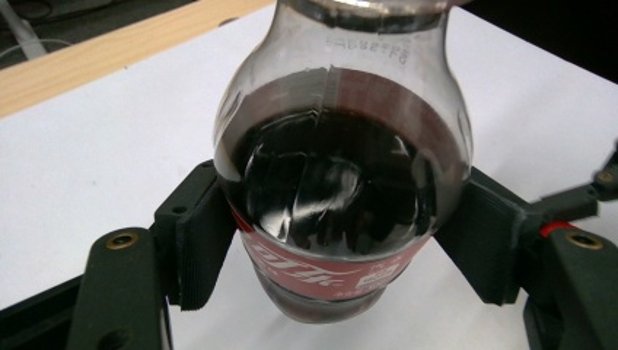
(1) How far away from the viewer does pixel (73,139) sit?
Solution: 25.7 centimetres from the camera.
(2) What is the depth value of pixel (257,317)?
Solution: It's roughly 19.5 centimetres from the lens.
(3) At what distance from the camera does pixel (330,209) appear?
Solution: Close to 7.0 centimetres.
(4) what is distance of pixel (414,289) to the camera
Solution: Approximately 21.1 centimetres.
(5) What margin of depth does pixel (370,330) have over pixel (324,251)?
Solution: 12.3 centimetres, approximately.
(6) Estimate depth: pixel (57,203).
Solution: Estimated at 22.6 centimetres.
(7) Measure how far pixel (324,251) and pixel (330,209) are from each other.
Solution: ~1.0 centimetres
